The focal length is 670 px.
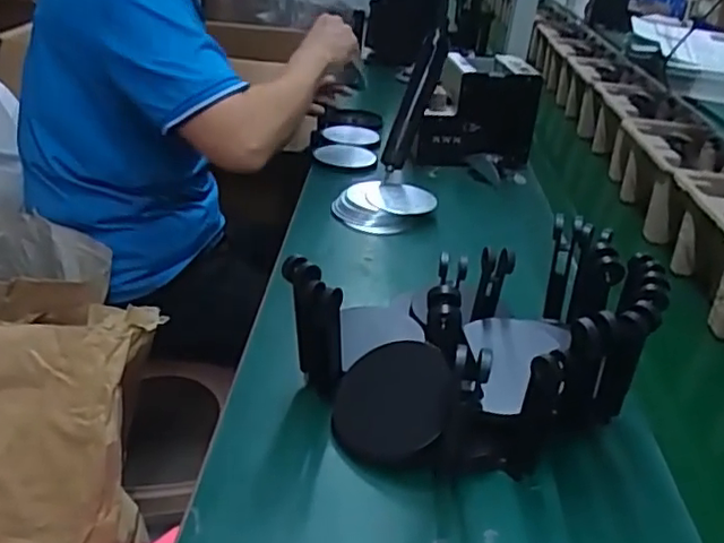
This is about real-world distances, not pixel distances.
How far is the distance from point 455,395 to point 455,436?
0.030 metres

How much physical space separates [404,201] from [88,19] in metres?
0.467

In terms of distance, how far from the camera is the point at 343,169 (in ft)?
3.363

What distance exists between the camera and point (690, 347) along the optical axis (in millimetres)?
737

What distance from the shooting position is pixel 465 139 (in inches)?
42.06

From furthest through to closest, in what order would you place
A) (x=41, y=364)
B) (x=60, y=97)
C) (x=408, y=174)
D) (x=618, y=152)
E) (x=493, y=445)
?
1. (x=618, y=152)
2. (x=408, y=174)
3. (x=60, y=97)
4. (x=41, y=364)
5. (x=493, y=445)

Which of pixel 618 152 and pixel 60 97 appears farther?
pixel 618 152

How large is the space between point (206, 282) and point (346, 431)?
622mm

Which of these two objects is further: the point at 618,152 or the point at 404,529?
the point at 618,152

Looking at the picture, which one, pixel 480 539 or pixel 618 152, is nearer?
pixel 480 539

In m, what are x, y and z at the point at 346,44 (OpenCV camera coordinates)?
(-0.023, -0.343, 1.030)

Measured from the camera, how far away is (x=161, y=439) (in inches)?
63.55

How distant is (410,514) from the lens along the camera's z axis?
1.502ft

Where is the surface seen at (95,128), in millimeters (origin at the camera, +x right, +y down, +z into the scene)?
(-352, -189, 898)

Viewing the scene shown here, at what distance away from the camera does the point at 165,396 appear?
161.5 centimetres

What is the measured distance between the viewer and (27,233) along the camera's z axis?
0.939 metres

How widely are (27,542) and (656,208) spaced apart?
882mm

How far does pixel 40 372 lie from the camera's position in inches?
28.84

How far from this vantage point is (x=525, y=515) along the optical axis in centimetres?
46.9

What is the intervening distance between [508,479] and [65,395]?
49.7cm

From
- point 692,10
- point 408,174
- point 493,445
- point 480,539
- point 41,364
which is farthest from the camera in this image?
point 692,10

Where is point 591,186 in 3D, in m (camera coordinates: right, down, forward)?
(0.443, -0.164, 1.300)

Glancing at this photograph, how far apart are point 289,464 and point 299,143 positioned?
2.893ft
